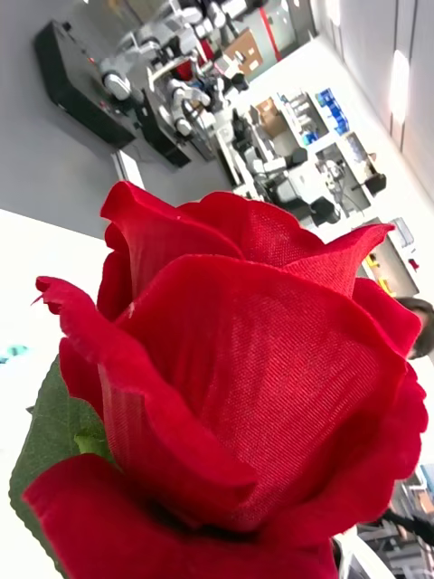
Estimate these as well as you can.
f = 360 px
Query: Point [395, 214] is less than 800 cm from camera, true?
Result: yes
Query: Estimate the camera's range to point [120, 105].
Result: Roughly 261 cm.
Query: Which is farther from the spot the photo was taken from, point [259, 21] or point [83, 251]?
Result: Probably point [259, 21].
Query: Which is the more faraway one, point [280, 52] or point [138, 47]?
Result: I'd go with point [280, 52].
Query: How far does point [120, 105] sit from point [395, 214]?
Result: Somewhere around 419 cm.
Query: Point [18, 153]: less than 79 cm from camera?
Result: no
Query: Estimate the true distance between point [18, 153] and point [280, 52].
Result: Estimated: 562 cm.
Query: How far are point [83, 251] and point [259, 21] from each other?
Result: It's about 662 cm.
